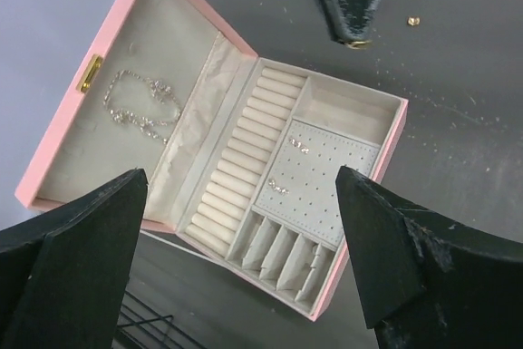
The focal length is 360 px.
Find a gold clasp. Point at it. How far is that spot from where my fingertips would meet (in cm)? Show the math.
Where the fingertips would meet: pixel (239, 177), depth ≈ 14.9 cm
Gold clasp: pixel (94, 65), depth ≈ 27.6 cm
Ahead = object depth − fingertip depth = 27.6 − 14.9 = 12.7 cm
Right of the fingertips ≈ -11.3 cm
Down from the fingertips ≈ -7.1 cm
Straight-line distance = √(ahead² + right² + down²) = √(12.7² + (-11.3)² + (-7.1)²) = 18.4 cm
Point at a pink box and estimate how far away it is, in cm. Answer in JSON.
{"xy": [260, 131], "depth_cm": 40.7}
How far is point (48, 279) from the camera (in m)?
0.075
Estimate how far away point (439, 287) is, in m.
0.071
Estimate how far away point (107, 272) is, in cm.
10.6
